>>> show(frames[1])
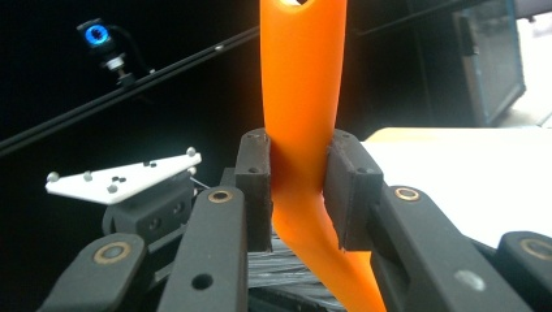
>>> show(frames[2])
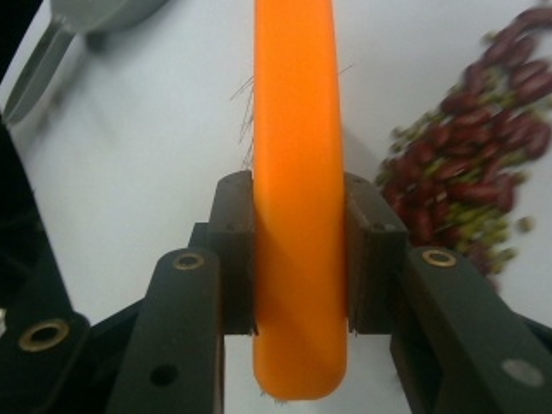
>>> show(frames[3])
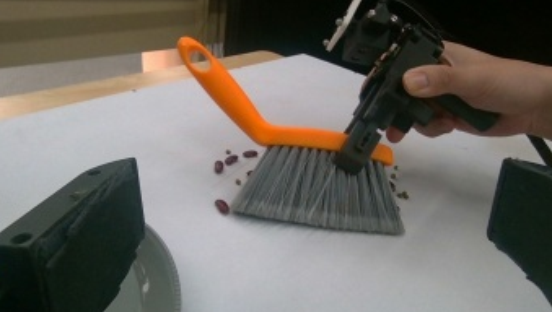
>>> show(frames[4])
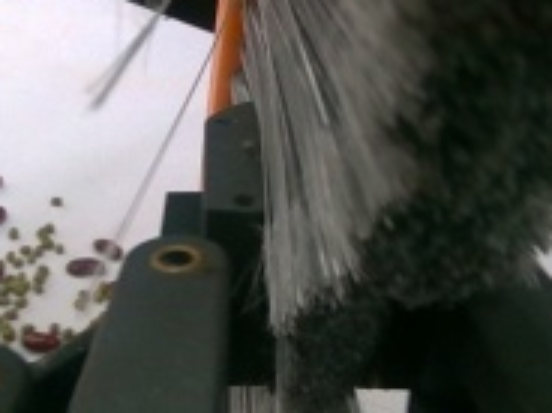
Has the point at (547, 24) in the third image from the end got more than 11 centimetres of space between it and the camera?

Yes.

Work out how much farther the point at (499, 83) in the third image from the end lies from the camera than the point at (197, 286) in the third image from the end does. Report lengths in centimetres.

About 9 centimetres.

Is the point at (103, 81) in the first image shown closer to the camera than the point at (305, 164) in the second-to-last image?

No.

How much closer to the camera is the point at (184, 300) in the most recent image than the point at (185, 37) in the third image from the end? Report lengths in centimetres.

20 centimetres.

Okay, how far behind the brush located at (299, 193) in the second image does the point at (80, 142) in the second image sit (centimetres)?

About 24 centimetres.

